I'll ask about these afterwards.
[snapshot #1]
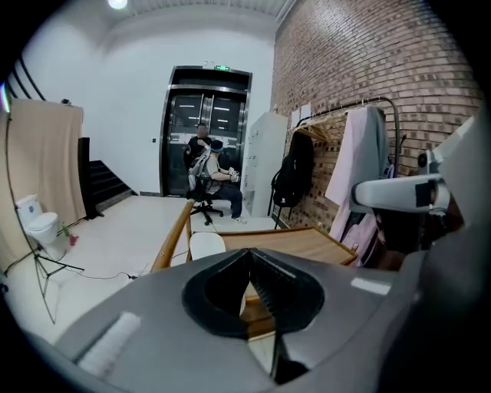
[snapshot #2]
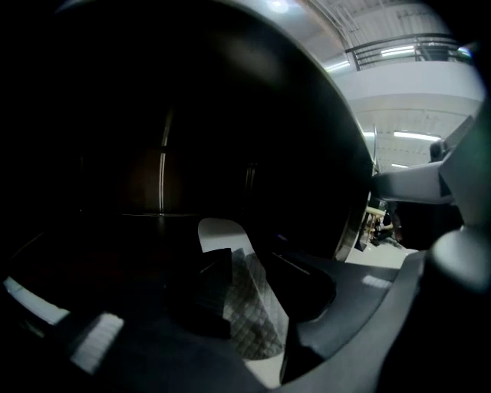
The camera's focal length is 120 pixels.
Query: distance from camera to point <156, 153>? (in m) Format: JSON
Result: {"answer_m": 0.33}
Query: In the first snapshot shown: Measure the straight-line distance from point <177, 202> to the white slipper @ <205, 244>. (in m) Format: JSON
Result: {"answer_m": 2.39}
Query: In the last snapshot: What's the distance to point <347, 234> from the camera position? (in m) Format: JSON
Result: {"answer_m": 0.19}
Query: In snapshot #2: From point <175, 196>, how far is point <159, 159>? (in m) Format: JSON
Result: {"answer_m": 0.14}
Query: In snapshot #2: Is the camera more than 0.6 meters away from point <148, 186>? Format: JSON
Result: {"answer": false}
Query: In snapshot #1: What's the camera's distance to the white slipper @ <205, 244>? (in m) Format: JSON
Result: {"answer_m": 0.35}
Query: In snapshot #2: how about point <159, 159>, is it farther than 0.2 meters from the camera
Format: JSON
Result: {"answer": true}
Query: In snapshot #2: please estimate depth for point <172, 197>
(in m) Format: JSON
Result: {"answer_m": 0.39}
